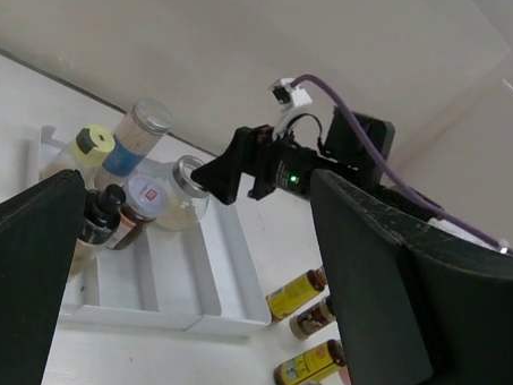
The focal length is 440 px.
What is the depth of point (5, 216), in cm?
9.8
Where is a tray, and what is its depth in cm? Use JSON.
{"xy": [189, 281], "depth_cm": 64.8}
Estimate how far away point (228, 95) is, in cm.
87.7
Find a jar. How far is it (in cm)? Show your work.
Pixel: (189, 199)
Edge pixels: (182, 156), (183, 229)
Span in pixels = sqrt((183 - 182)**2 + (229 - 156)**2) = 73 px
Real span ~ 11.5 cm
Distance from the camera = focal length * real span / span in pixels = 440 * 11.5 / 73 = 69.3 cm
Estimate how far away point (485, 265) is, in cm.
7.0
